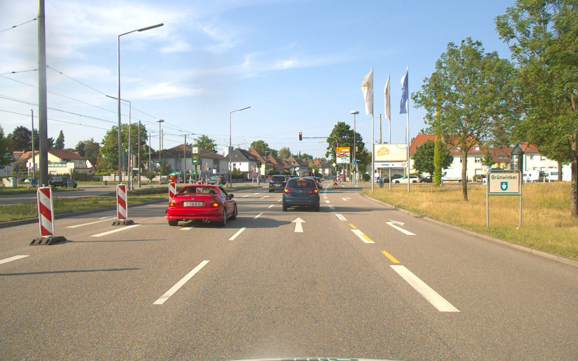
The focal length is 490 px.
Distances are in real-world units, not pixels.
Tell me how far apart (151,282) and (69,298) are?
3.99 feet

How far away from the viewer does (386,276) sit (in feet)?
24.9

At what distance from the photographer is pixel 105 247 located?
10.2 metres

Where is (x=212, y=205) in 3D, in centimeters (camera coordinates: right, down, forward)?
(-229, 77, 1377)

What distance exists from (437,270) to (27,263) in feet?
22.5

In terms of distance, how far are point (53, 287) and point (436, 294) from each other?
16.7 feet

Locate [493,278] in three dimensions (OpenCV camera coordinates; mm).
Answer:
(3111, 1502, 7580)

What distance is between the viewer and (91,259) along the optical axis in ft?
28.5

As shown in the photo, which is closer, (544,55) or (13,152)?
(544,55)

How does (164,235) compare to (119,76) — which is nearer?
(164,235)

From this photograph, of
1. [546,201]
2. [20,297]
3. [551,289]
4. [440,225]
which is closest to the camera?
[20,297]

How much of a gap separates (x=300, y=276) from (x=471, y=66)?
24620mm

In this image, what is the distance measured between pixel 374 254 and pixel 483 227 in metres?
5.93

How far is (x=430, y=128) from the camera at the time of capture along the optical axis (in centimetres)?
2910

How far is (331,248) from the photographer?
34.4ft

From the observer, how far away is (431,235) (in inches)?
517

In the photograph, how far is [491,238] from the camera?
1278cm

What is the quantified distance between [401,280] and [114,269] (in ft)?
14.6

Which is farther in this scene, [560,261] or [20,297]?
[560,261]

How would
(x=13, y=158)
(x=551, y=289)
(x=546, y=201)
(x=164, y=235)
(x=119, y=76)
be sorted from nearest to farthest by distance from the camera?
1. (x=551, y=289)
2. (x=164, y=235)
3. (x=546, y=201)
4. (x=119, y=76)
5. (x=13, y=158)

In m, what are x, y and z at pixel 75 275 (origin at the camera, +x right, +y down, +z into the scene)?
(-3.23, 1.38, 7.20)

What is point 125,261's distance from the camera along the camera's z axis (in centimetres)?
853

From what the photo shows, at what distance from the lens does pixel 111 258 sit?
877 centimetres
